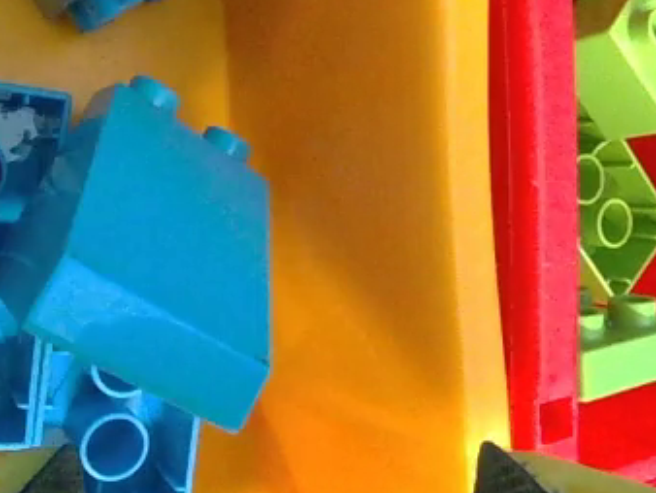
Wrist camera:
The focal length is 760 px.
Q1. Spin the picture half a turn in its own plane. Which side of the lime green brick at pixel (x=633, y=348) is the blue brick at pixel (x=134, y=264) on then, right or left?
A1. Right

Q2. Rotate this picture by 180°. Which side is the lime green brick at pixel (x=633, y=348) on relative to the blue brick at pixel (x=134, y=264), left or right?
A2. Left

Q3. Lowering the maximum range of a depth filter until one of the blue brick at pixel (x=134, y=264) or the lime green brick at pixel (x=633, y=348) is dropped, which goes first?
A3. The lime green brick

